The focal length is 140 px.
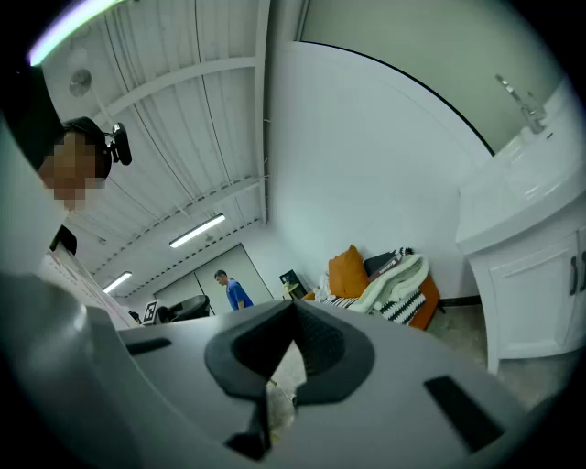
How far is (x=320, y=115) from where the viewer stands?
2.949 ft

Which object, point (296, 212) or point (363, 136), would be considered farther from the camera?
point (296, 212)

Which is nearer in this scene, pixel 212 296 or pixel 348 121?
pixel 348 121

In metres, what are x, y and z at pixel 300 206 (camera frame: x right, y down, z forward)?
(0.088, -0.357, 1.940)

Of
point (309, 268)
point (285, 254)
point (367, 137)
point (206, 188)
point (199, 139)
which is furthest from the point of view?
point (285, 254)

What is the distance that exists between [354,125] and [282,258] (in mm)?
3348

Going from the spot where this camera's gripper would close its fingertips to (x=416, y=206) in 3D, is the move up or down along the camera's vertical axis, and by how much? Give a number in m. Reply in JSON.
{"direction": "up", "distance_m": 0.203}

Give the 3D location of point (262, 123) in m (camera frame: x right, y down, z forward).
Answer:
(-0.394, -1.329, 1.422)

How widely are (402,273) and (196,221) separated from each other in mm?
3068

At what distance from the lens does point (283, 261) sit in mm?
3654

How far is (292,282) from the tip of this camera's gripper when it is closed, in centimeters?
311.4

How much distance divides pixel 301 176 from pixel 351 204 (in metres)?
0.717

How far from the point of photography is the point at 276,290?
3.353 meters

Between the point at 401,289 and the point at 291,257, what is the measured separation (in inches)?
127.11

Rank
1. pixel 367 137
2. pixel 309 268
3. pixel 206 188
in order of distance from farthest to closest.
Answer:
1. pixel 309 268
2. pixel 206 188
3. pixel 367 137

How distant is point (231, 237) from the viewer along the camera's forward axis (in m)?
3.701

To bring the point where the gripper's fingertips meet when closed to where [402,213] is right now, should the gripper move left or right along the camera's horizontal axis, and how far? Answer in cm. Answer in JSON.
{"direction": "right", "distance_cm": 71.1}

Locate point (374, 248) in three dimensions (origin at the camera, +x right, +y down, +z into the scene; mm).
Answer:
(705, 151, 1129)

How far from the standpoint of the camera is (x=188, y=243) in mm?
2724

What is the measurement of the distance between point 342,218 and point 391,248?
1.727 feet

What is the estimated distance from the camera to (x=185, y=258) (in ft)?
10.292

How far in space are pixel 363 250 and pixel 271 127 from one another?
1.824 metres

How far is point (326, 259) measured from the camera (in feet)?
6.690

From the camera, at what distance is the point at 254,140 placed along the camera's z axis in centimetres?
177.1

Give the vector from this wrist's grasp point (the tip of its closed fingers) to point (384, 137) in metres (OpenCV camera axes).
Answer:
(0.526, -0.597, 0.524)

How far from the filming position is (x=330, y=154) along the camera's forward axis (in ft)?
3.416

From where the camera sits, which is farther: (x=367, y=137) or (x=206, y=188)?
(x=206, y=188)
